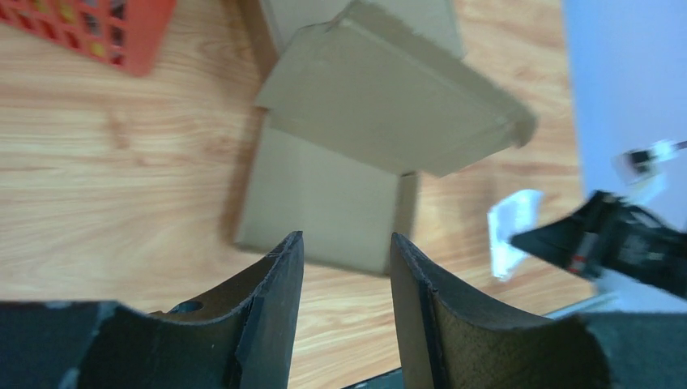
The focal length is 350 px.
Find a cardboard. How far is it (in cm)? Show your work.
Position in the image: (321, 194)
Endpoints: (251, 180), (413, 221)
Span in the image = √((413 - 251)² + (221 - 180)²) = 167 px
Actual span ≈ 20.0 cm
Distance = focal length · actual span / span in the image = 350 · 20.0 / 167 = 41.9 cm
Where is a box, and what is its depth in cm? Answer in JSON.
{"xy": [385, 113], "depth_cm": 33.7}
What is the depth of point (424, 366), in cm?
8.2
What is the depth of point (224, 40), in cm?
36.1
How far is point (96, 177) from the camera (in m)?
0.296
